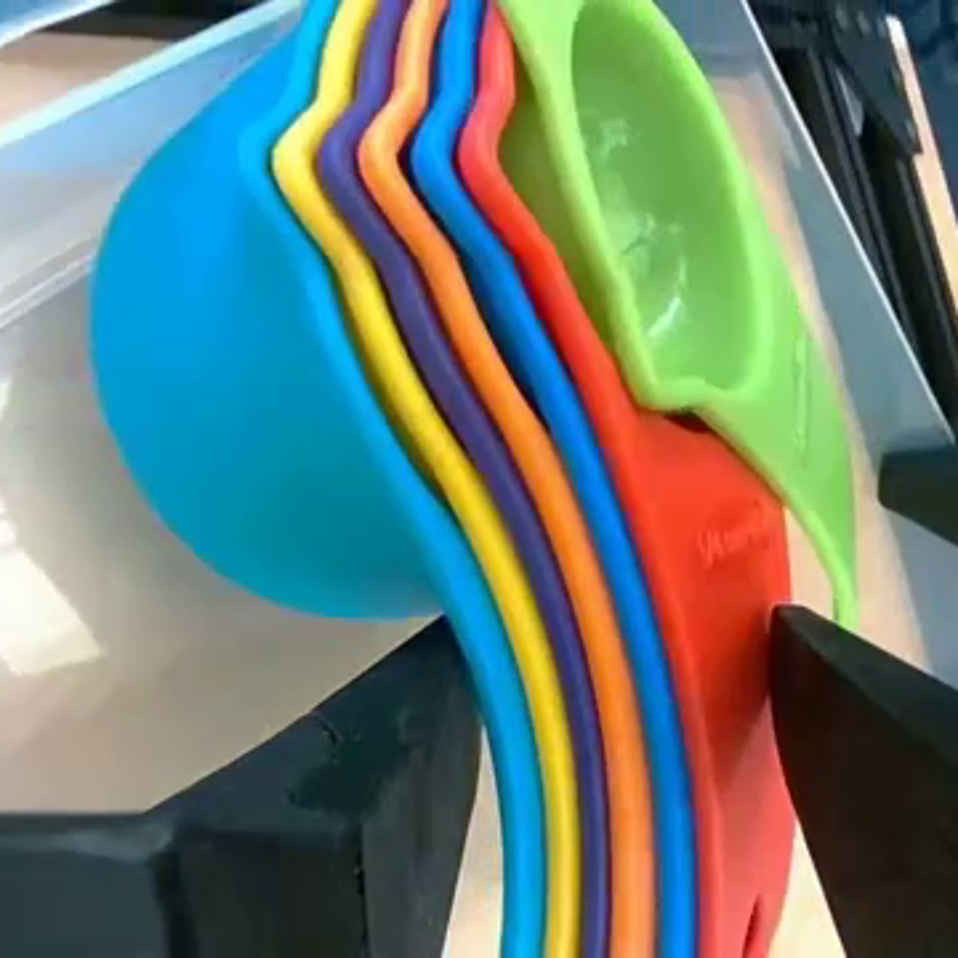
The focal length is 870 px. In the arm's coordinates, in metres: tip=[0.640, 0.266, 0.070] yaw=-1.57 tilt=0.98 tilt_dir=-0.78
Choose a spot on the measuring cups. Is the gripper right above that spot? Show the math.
Measuring cups: pixel (480, 347)
Going straight down, the gripper lands at: (622, 639)
Error right in the image ≈ -0.036 m
Error up in the image ≈ 0.024 m
Image right, in the arm's axes = (cos(yaw), sin(yaw)) = (cos(-1.57), sin(-1.57)) = (0.001, -1.000)
Image up, in the arm's axes = (-sin(yaw), cos(yaw)) = (1.000, 0.001)
Move = error right × image right + error up × image up = -0.036 × (0.001, -1.000) + 0.024 × (1.000, 0.001) = (0.024, 0.036) m
Target = tip + move = (0.640, 0.266) + (0.024, 0.036) = (0.664, 0.302) m
Length of the move = √(0.024² + 0.036²) = 0.043 m
Lined up (within 0.02 m)? 0.043 ≥ 0.02, so no
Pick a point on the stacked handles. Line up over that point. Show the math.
Stacked handles: pixel (613, 719)
Going straight down, the gripper lands at: (622, 639)
Error right in the image ≈ -0.015 m
Error up in the image ≈ -0.010 m
Image right, in the arm's axes = (cos(yaw), sin(yaw)) = (cos(-1.57), sin(-1.57)) = (0.001, -1.000)
Image up, in the arm's axes = (-sin(yaw), cos(yaw)) = (1.000, 0.001)
Move = error right × image right + error up × image up = -0.015 × (0.001, -1.000) + (-0.010) × (1.000, 0.001) = (-0.010, 0.015) m
Target = tip + move = (0.640, 0.266) + (-0.010, 0.015) = (0.630, 0.281) m
Length of the move = √((-0.010)² + 0.015²) = 0.018 m
Lined up to begin with (within 0.02 m)? 0.018 < 0.02, so yes
